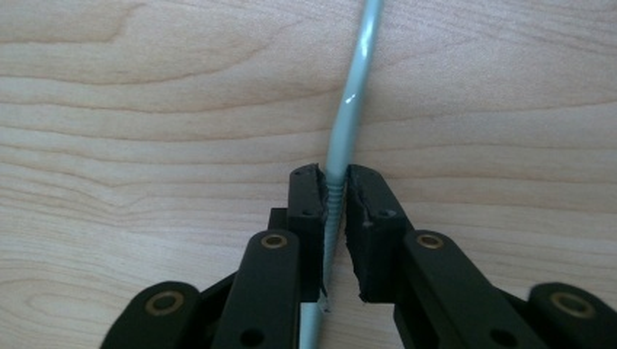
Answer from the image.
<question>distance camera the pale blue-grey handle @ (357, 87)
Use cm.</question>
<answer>It's about 10.4cm away.</answer>
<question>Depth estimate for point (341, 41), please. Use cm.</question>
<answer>10.2cm.</answer>
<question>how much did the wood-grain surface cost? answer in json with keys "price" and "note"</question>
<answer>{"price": null, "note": "can't tell the price from a photo"}</answer>
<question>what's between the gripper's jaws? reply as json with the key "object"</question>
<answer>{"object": "a thin, pale blue-green stick or handle with a ridged section"}</answer>
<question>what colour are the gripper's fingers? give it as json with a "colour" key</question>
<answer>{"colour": "black"}</answer>
